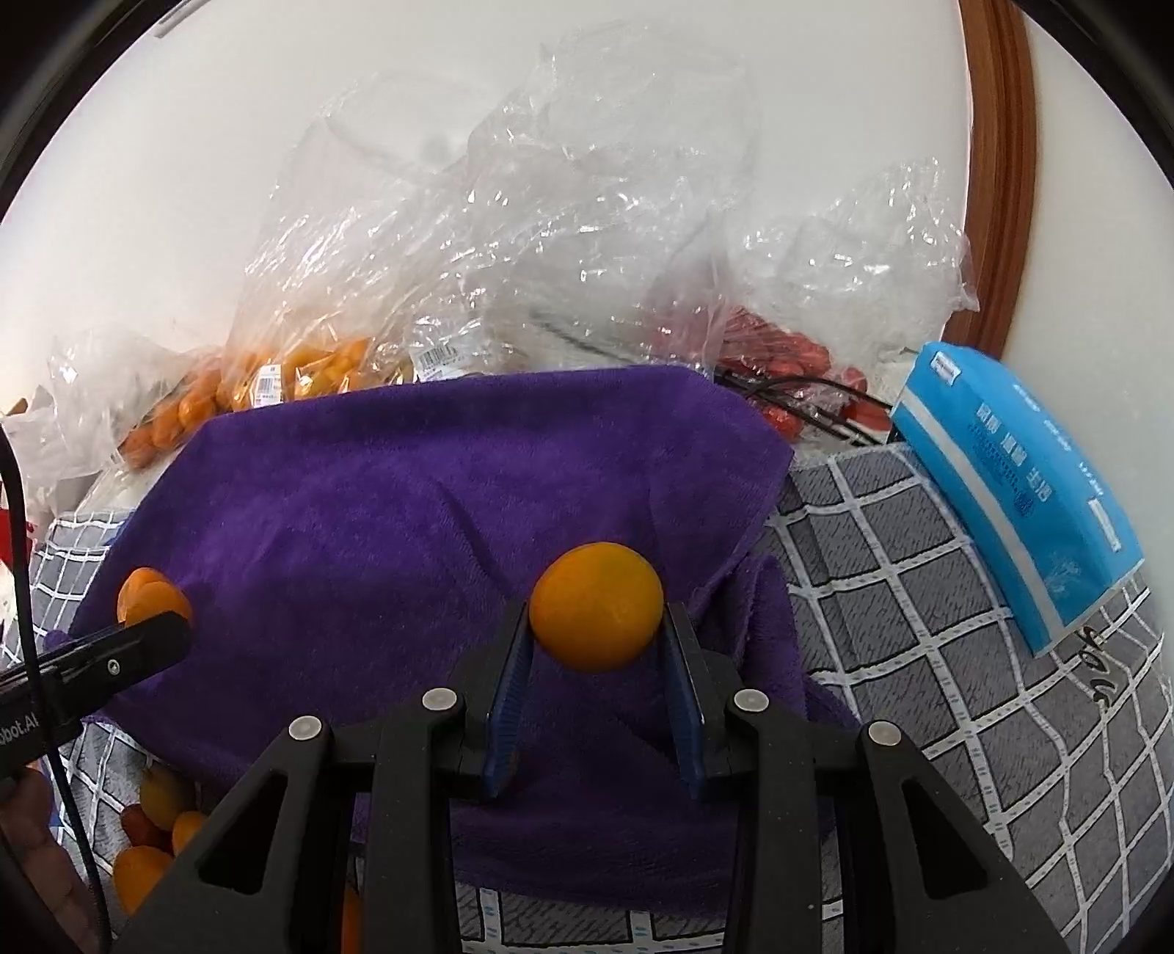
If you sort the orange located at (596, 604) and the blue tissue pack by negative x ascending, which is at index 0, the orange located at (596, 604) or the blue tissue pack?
The blue tissue pack.
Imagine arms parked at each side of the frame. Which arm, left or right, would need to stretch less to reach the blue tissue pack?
Right.
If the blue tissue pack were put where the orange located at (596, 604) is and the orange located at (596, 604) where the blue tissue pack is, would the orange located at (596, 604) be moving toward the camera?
No.
